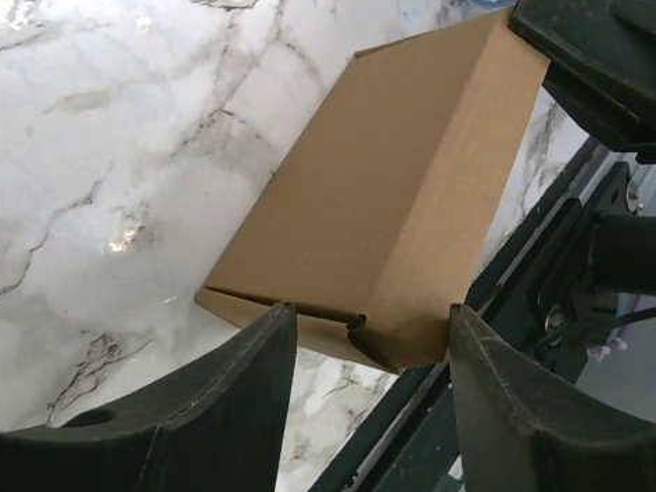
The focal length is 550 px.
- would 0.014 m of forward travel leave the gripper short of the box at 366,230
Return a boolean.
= True
